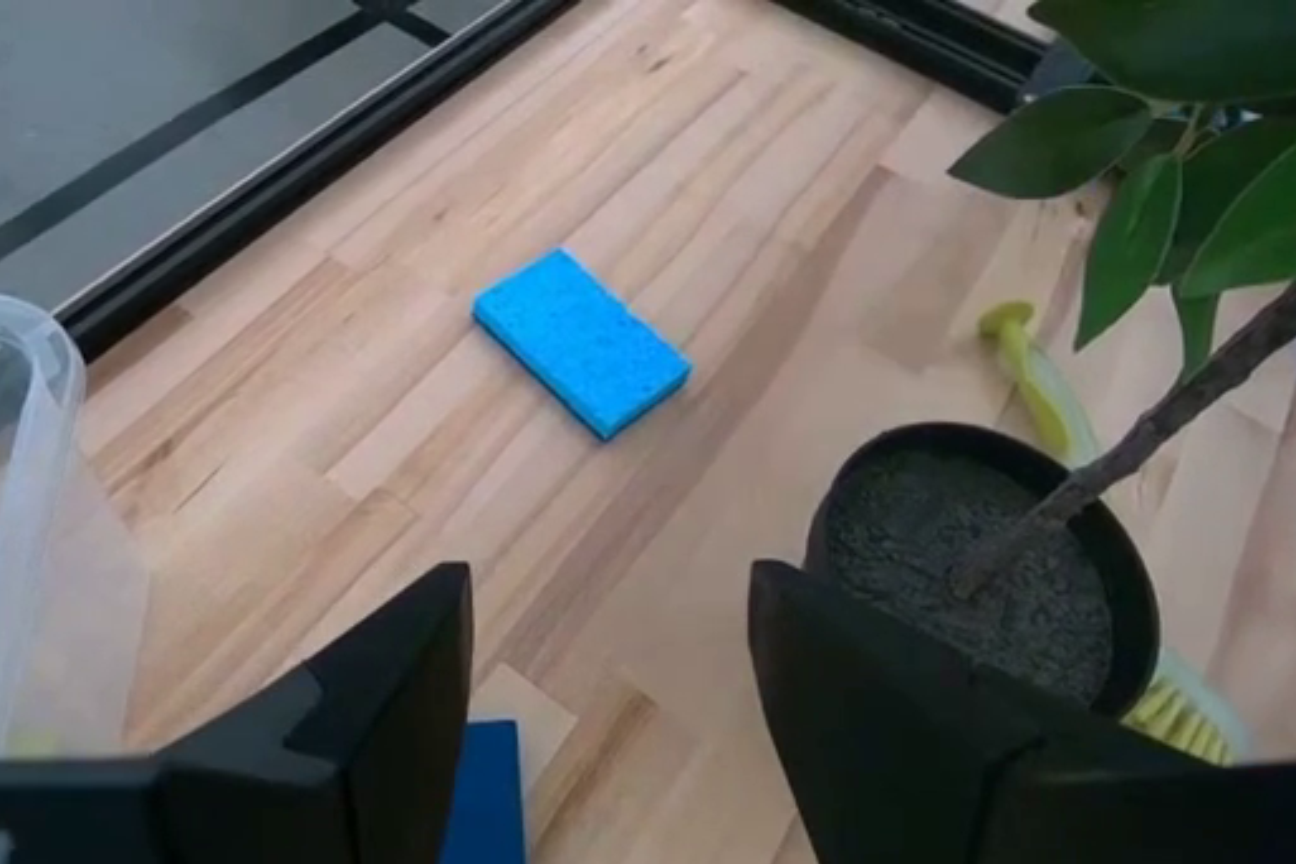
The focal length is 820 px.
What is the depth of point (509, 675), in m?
0.35
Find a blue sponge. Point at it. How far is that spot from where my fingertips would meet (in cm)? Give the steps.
Where the fingertips would meet: pixel (618, 605), depth ≈ 11.0 cm
Blue sponge: pixel (554, 317), depth ≈ 42.8 cm
Ahead = object depth - fingertip depth = 42.8 - 11.0 = 31.8 cm
Right of the fingertips ≈ -0.4 cm
Down from the fingertips ≈ -9.5 cm
Straight-line distance = √(ahead² + right² + down²) = √(31.8² + (-0.4)² + (-9.5)²) = 33.2 cm
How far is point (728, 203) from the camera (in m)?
0.51
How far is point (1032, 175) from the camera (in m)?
0.18
